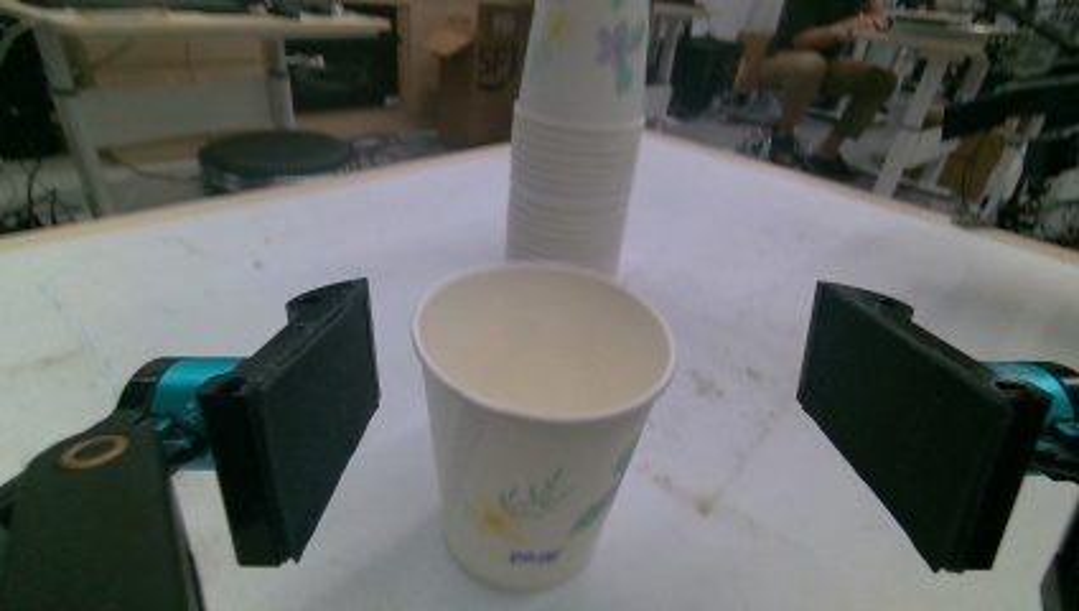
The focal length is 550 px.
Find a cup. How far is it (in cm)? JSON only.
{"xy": [545, 347], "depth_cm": 17.0}
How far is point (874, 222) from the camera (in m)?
0.512
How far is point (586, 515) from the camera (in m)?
0.149
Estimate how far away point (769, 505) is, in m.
0.204
